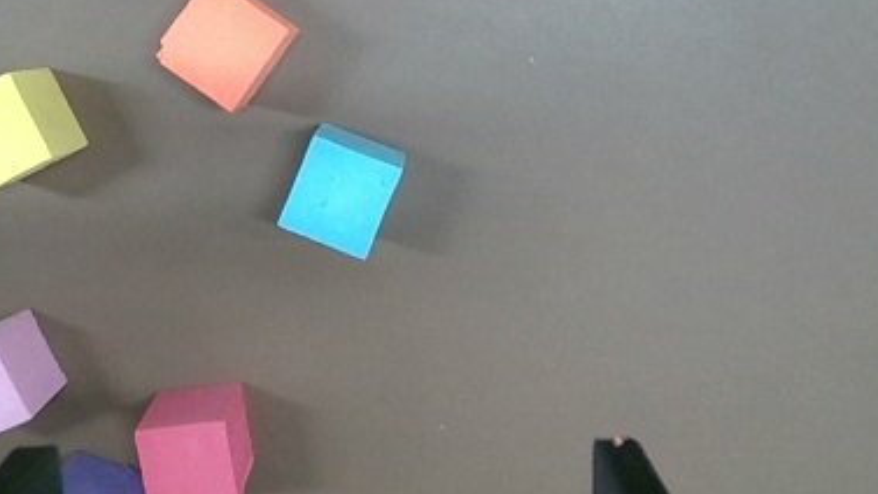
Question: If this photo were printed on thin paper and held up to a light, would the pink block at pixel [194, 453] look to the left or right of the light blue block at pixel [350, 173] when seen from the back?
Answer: right

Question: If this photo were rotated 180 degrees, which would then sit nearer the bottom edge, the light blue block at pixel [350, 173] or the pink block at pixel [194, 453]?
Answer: the light blue block

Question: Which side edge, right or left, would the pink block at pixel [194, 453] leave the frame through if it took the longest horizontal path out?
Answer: right

